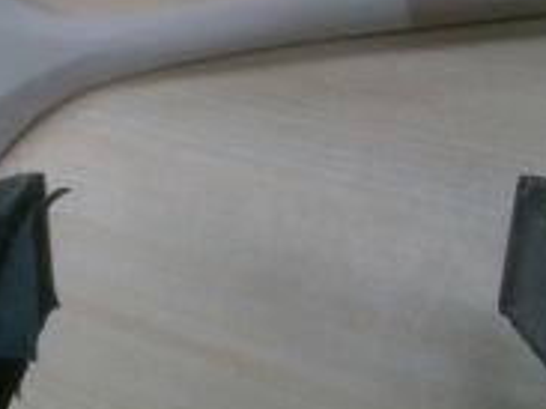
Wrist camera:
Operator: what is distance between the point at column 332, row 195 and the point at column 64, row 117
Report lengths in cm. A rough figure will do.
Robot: 7
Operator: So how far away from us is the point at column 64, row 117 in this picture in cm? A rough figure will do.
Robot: 16
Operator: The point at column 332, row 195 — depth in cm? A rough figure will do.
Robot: 15
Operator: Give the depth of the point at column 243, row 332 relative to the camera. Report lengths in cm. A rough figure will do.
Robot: 14
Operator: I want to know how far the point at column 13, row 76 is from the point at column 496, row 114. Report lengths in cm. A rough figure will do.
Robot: 12
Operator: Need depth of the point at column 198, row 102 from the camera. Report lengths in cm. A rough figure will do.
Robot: 16
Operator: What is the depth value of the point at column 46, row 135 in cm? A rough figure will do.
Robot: 16
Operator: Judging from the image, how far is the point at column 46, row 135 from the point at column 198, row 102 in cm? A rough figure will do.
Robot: 4
